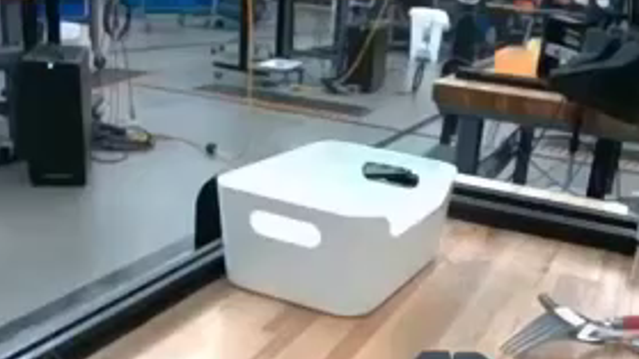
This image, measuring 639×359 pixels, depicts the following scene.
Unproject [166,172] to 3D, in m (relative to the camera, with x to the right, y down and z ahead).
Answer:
(-0.771, -0.025, 3.911)

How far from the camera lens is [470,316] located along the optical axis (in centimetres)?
55.1

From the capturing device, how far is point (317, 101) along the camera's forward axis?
17.289 feet

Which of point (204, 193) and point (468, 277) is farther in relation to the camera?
point (204, 193)

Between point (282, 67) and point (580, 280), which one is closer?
point (580, 280)

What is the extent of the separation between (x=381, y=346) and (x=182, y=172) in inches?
138.46

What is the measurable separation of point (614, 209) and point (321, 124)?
3.963 m

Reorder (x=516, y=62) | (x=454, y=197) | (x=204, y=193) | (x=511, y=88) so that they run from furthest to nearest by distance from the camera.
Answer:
(x=516, y=62), (x=511, y=88), (x=454, y=197), (x=204, y=193)

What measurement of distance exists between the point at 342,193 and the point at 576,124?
1109 millimetres

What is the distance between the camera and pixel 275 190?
0.633 m

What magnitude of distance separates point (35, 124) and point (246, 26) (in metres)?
2.246

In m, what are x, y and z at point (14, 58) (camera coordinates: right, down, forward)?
(-1.392, -0.548, 3.640)

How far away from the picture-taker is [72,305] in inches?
95.68

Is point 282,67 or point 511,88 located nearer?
point 511,88

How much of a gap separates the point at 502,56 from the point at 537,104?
17.12 inches

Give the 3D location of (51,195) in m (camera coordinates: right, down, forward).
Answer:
(-1.179, 0.081, 3.428)

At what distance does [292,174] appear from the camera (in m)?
0.664

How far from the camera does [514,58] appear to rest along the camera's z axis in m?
2.095

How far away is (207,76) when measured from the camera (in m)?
5.824

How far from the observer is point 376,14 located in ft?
17.576

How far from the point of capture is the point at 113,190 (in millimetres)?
3561

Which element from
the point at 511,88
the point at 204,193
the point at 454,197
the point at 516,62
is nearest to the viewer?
the point at 204,193

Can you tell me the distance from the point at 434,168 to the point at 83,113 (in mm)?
3134
